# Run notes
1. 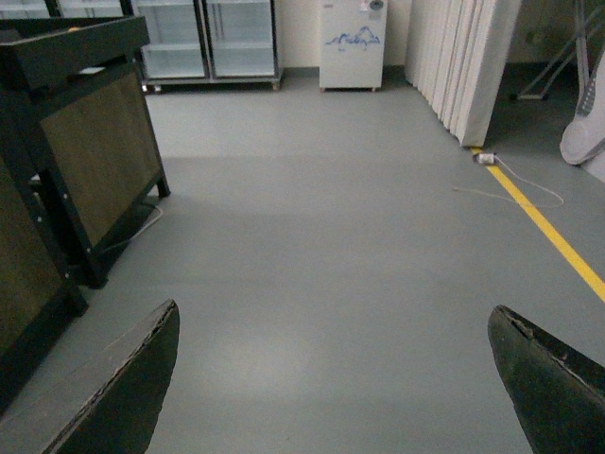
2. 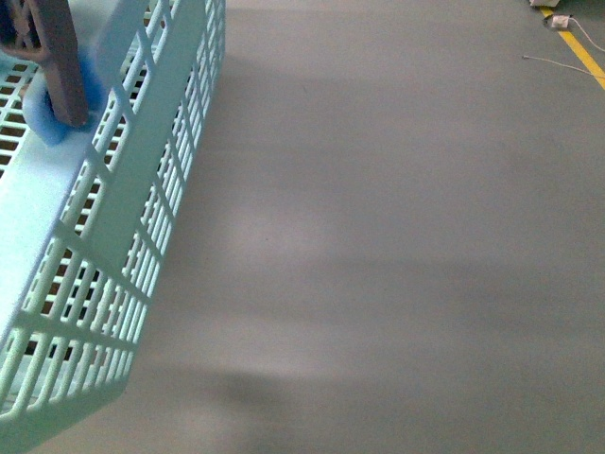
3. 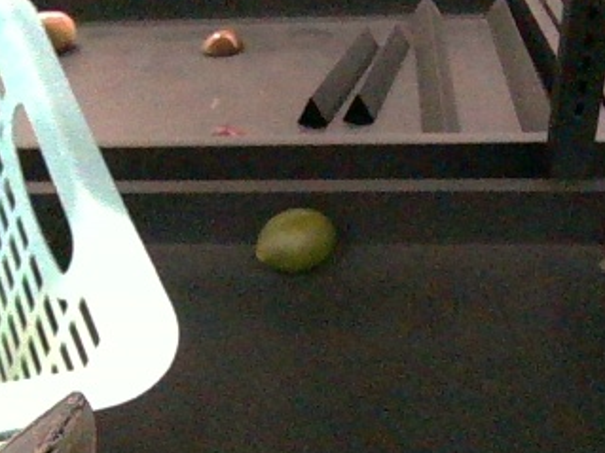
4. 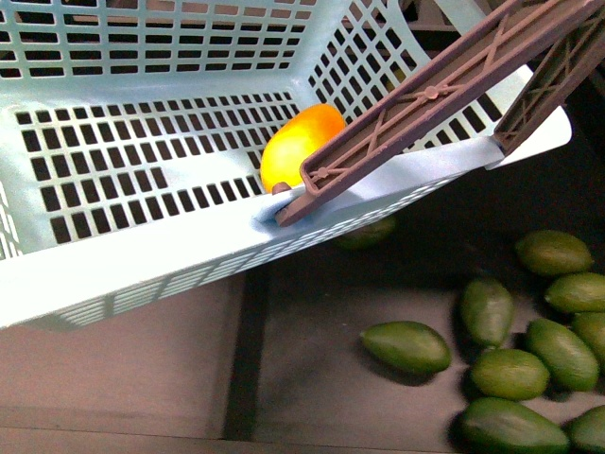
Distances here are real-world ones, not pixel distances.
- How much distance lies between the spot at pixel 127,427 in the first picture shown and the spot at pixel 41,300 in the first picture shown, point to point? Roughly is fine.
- 1123 mm.
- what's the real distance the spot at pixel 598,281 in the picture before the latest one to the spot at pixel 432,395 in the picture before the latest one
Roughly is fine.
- 255 mm.
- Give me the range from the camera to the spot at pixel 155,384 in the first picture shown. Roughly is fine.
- 86 mm.
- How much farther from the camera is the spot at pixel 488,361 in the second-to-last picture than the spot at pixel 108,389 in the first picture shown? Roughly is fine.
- 629 mm.
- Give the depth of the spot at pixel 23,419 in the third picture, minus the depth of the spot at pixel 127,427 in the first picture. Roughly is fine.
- 162 mm.
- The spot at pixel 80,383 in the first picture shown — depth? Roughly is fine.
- 68 mm.
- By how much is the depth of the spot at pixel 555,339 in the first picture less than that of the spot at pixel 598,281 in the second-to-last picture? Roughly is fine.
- 708 mm.
